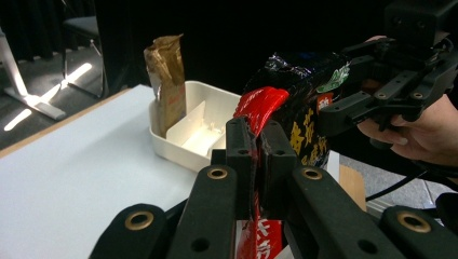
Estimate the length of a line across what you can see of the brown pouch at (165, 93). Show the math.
Actual span ≈ 14.1 cm
Opposite edges: (162, 37), (168, 129)
Apparent span = √((168 − 162)² + (129 − 37)²) = 92 px
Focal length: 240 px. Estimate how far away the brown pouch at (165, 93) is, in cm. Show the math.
Depth = focal length × actual span / apparent span = 240 × 14.1 / 92 = 36.8 cm
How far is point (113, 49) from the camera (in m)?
1.406
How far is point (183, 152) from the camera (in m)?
0.365
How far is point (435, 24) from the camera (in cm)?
17.7
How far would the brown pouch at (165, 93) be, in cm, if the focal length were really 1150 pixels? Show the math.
Depth = focal length × actual span / apparent span = 1150 × 14.1 / 92 = 176.2 cm
